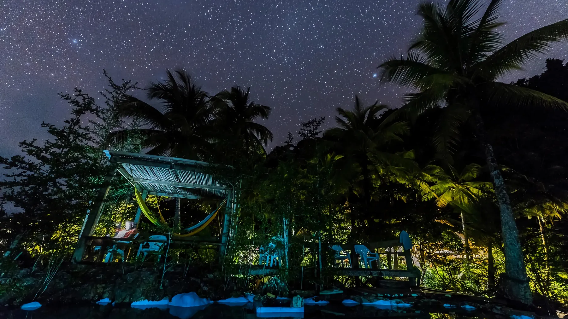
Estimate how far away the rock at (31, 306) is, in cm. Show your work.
Opposite edges: (20, 309), (41, 304)
Real span ~ 37.0 cm
Span in the image = sqrt((41 - 20)**2 + (309 - 304)**2) = 22 px
Focal length ~ 280 px
Depth = focal length * real span / span in the image = 280 * 37.0 / 22 = 470.9 cm
